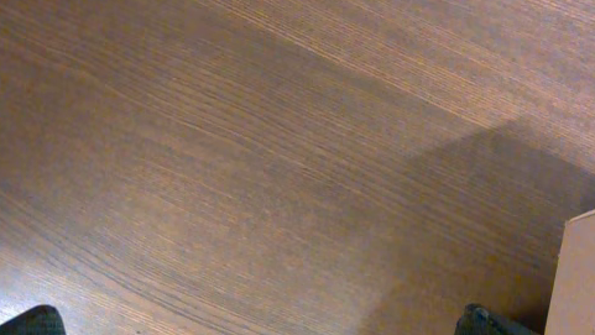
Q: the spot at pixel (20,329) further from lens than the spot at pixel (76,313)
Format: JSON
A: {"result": false}
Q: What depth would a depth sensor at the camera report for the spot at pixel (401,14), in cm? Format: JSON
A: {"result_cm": 37.7}
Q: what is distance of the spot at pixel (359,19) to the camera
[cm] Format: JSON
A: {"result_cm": 37.4}
